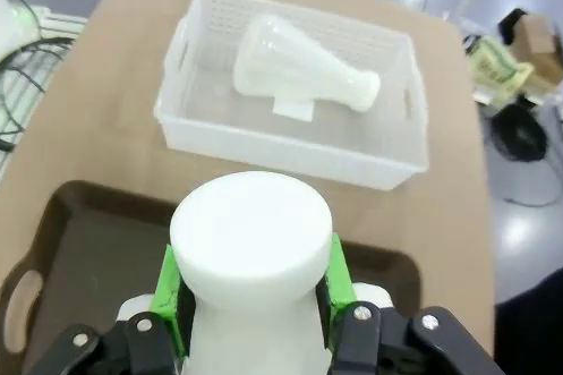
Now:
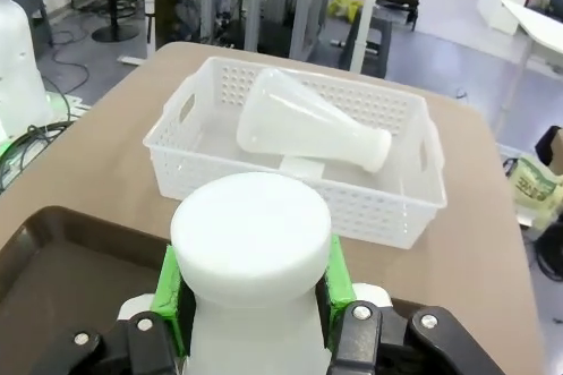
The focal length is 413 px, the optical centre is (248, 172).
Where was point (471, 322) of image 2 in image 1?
[437, 258]
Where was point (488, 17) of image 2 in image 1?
out of view
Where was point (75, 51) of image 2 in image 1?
out of view
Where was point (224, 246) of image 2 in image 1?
moved
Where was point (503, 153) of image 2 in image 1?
[464, 28]
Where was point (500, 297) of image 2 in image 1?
[461, 235]
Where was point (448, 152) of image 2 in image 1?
[425, 80]
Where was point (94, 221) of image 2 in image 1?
[116, 192]
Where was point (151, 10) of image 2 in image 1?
out of view
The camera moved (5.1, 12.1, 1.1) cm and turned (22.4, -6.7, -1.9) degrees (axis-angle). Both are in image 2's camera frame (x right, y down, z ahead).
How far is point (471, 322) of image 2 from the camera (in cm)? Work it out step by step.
Same point in image 1: (437, 258)
Lens distortion: too large to triangulate
Estimated depth: about 32.1 cm
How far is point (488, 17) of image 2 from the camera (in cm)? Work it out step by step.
Same point in image 1: out of view, so can't triangulate
Estimated depth: about 439.4 cm
